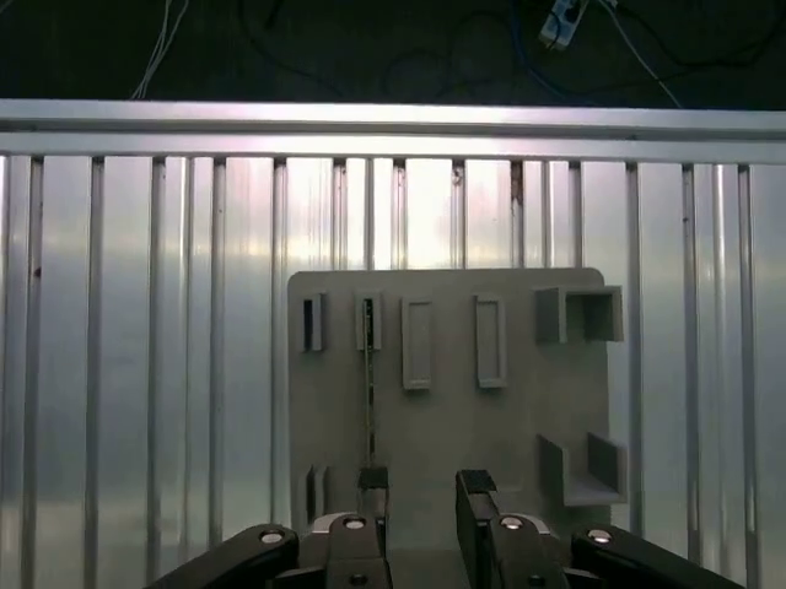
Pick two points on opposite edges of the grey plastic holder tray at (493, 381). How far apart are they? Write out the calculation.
Physical size ≈ 20.5 cm
Edge pixels: (290, 415), (607, 411)
Size in pixels = √((607 − 290)² + (415 − 411)²) = 317 px
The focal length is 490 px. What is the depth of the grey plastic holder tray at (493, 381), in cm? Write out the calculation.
Distance = focal length × physical size ÷ size in pixels = 490 × 20.5 ÷ 317 = 31.7 cm
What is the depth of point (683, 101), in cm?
121.9
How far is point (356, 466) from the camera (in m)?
0.308
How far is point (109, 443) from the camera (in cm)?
31.1
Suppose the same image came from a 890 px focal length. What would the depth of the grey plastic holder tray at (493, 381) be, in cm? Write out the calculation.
Distance = focal length × physical size ÷ size in pixels = 890 × 20.5 ÷ 317 = 57.6 cm
